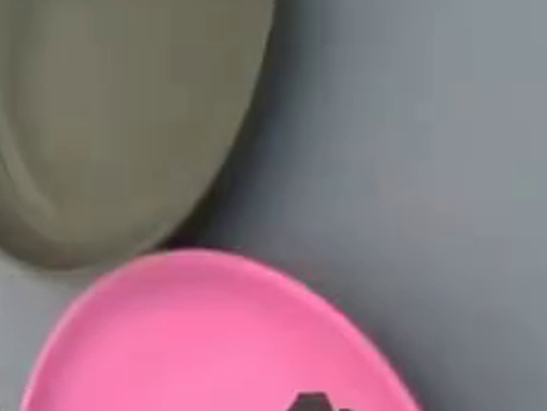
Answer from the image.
(1) Compute the norm of the vector from the spot at (123, 402) to the spot at (400, 41). I need it in inches.
Solution: approximately 6.4 inches
(2) From this vantage point, how far off is the spot at (123, 402) in inches?
Solution: approximately 11.3 inches
(3) How much distance separates the camera from the spot at (400, 41) in inches?
Solution: approximately 9.2 inches
(4) Check if the spot at (220, 135) is closer to camera than the spot at (433, 132). Reply YES or NO.
Solution: NO
(5) Guess how far the spot at (433, 194) is from the lens. I need it in inches.
Solution: approximately 8.9 inches
(6) Going by depth from the camera, is the spot at (505, 228) the nearer one relative to the spot at (51, 280)? Reply YES or NO.
Solution: YES
(7) What is the direct line distance between the spot at (505, 228) and the spot at (51, 280) in inches?
Solution: approximately 7.5 inches
